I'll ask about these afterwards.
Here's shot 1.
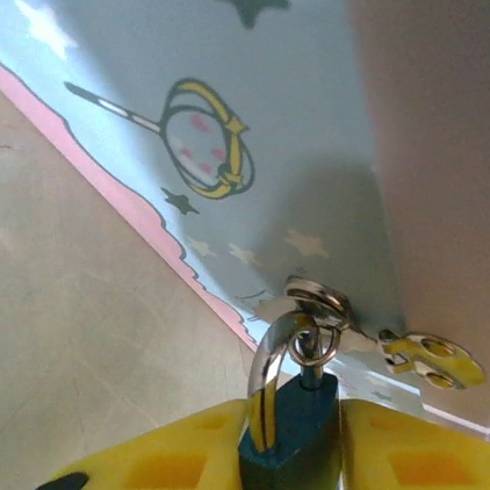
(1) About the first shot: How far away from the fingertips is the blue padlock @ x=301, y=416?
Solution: Roughly 0.016 m.
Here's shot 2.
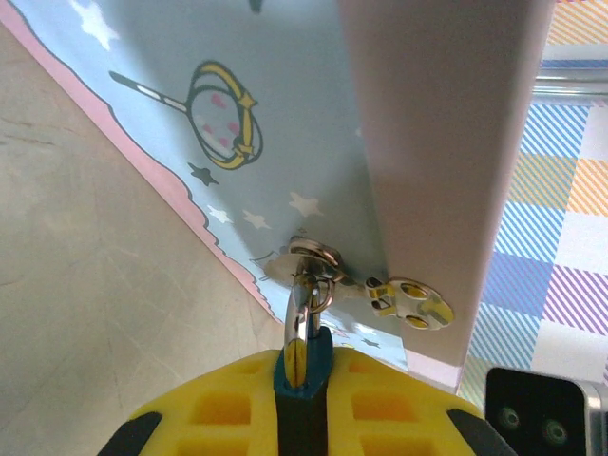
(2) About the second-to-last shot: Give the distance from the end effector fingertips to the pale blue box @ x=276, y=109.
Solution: 0.068 m away.
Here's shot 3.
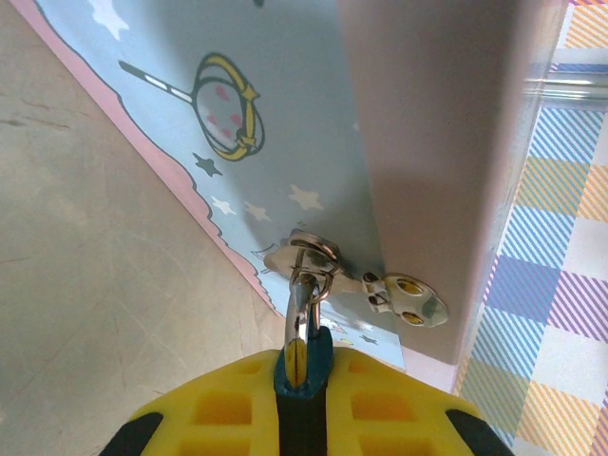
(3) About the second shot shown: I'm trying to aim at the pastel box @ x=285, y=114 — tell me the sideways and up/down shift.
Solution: I'd say 0.003 m left and 0.064 m up.
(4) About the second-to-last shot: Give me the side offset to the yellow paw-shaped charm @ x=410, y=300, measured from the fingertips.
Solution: It's 0.022 m right.
